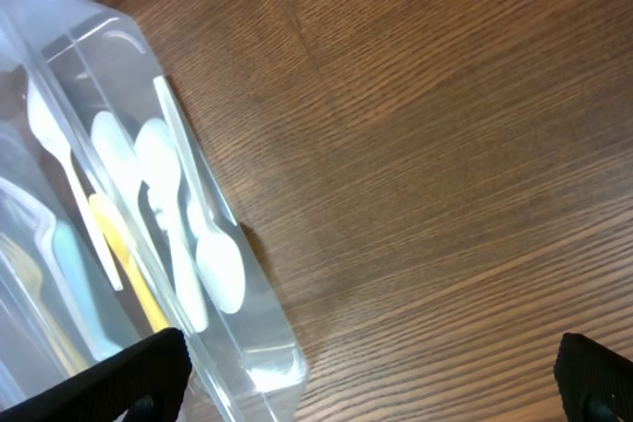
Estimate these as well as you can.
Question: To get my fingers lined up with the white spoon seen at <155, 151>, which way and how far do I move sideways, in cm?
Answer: Left: 15.4 cm

